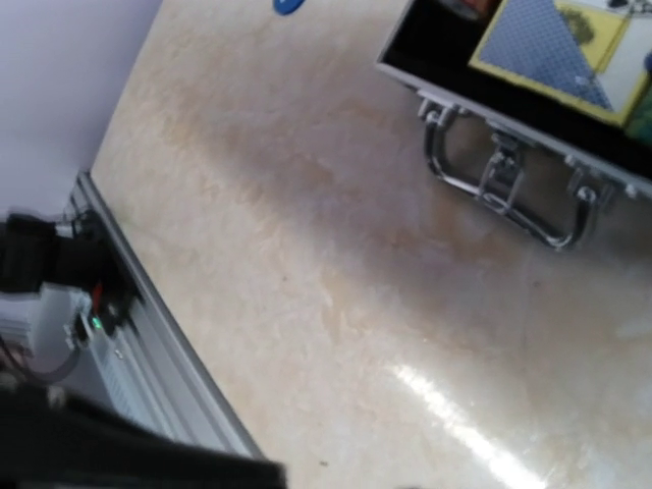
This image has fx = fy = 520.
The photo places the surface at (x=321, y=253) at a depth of 344 millimetres.
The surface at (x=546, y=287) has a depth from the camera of 233 millimetres.
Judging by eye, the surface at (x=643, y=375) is 195 millimetres from the camera.
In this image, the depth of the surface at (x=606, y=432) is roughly 200 millimetres.
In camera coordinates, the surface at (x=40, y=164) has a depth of 687 millimetres.
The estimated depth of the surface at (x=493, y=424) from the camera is 239 millimetres.
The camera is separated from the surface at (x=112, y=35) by 656 millimetres.
